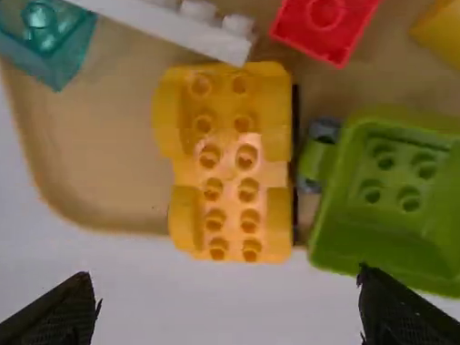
Relative to the gripper, the tray at (109,157) is on the left.
The forward offset of the tray at (109,157) from the gripper's fingertips along the tool axis is 102 millimeters.
The along-axis distance from the fingertips to the green bin at (401,212) works out to 49 millimeters.
Measured left/right from the fingertips, the green bin at (401,212) sits 71 millimeters right.
